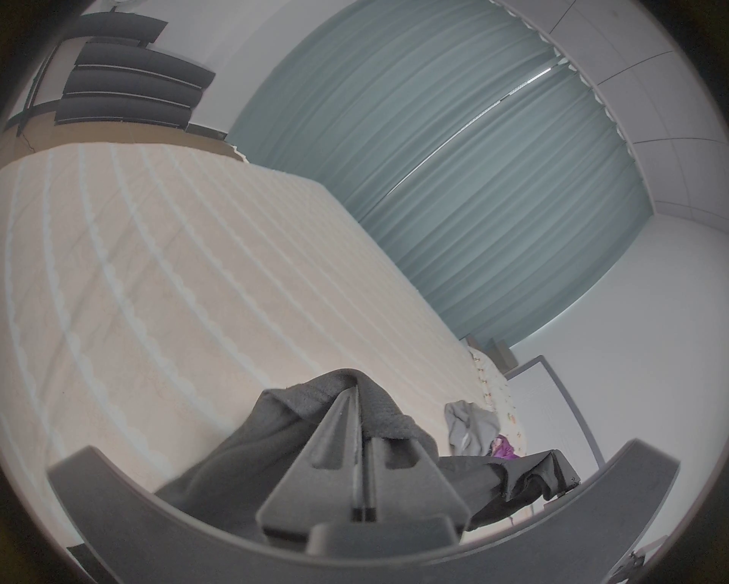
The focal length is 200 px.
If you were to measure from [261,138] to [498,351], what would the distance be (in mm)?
2782

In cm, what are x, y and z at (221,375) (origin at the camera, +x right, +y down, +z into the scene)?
(-16.5, 9.6, 18.8)

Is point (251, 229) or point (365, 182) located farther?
point (365, 182)

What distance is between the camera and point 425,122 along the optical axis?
1068 mm

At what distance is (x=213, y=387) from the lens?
172 mm

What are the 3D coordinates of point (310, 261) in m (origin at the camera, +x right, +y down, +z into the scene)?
(-0.135, -0.078, 0.483)

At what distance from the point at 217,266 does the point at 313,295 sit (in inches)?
7.72

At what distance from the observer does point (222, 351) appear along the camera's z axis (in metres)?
0.20

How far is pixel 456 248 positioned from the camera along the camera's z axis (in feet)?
4.42

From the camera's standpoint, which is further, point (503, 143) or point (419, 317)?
point (503, 143)

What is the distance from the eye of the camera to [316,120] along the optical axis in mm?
1205

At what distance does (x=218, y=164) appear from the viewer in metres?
0.42

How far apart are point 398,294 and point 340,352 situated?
21.51 inches

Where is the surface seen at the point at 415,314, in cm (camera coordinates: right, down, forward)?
(22.9, 9.8, 86.0)

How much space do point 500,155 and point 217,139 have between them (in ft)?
8.01

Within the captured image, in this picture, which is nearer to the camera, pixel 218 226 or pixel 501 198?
pixel 218 226

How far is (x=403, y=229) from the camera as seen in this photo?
4.567 feet

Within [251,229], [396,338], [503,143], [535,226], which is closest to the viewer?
[251,229]

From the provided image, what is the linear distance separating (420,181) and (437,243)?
1.516 feet

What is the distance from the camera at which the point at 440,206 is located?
1.27 metres

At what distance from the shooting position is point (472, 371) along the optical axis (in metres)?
1.04

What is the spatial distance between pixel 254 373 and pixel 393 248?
4.467 ft

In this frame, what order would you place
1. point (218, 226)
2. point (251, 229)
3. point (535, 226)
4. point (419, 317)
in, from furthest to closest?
point (535, 226), point (419, 317), point (251, 229), point (218, 226)
